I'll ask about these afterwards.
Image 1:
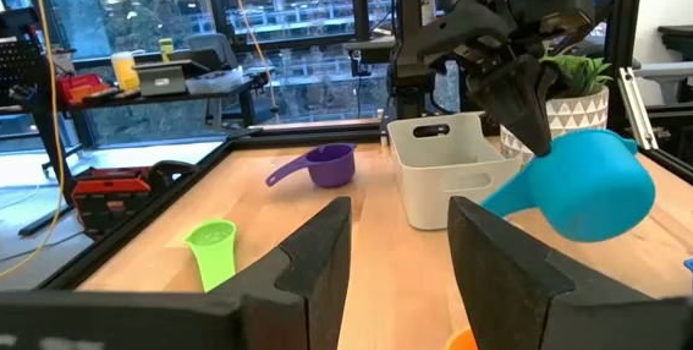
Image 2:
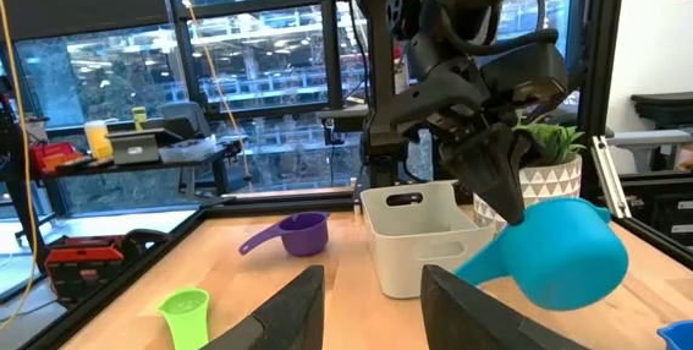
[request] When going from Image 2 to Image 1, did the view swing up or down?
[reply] down
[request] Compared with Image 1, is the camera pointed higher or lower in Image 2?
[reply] higher
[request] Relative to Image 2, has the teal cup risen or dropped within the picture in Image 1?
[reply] risen
